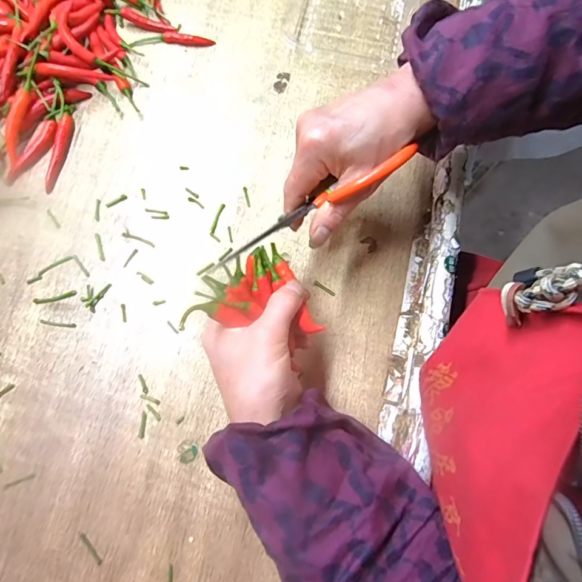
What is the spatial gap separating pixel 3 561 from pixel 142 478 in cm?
11.7

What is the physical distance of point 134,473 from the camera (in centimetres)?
33.7

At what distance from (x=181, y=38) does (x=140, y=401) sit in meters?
0.372

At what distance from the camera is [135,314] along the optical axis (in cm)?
37.1

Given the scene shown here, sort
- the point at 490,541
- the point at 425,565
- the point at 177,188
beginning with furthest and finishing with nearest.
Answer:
the point at 177,188
the point at 425,565
the point at 490,541

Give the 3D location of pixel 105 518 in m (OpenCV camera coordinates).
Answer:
(-0.147, 0.180, 0.328)

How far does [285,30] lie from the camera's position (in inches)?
17.78

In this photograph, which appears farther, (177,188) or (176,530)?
(177,188)

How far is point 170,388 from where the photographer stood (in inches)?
14.04

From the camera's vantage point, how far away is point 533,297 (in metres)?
0.215

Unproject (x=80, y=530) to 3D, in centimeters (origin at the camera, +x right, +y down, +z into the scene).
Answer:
(-16.6, 18.9, 32.6)

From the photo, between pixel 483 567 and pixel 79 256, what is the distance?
1.248ft

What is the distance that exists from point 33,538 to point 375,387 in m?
0.298

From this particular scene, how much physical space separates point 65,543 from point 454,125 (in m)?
0.419

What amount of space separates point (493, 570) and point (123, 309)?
0.324 m

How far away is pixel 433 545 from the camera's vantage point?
270 millimetres

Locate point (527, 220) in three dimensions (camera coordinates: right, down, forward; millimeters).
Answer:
(724, -216, 1267)

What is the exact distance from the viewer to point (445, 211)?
0.377 metres

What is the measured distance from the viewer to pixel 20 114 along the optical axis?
396 mm

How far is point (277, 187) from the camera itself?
0.406 metres

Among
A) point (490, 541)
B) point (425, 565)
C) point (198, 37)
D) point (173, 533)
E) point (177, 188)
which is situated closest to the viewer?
point (490, 541)

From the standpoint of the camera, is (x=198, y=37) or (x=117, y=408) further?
(x=198, y=37)
